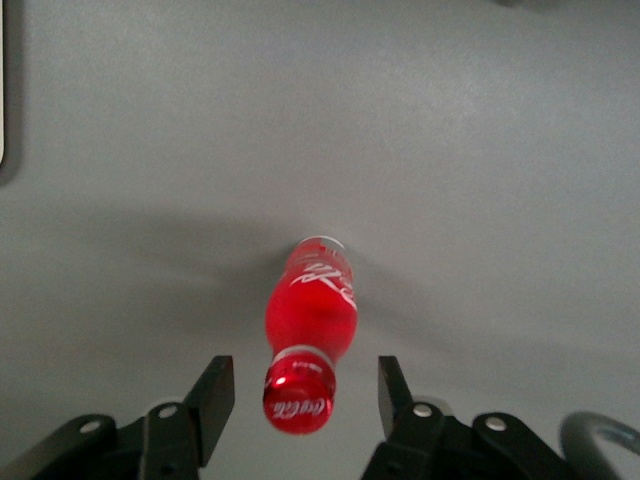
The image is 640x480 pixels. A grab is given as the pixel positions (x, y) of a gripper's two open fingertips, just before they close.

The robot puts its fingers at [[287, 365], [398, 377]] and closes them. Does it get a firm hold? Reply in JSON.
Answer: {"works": false, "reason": "finger_hits_object"}

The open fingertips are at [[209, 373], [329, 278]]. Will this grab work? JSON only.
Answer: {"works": false, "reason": "slips"}

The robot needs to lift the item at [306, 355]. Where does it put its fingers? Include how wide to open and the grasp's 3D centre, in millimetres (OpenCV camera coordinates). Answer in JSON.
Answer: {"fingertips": [[249, 341], [362, 355]], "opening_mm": 50, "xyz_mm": [-8, 47, 169]}

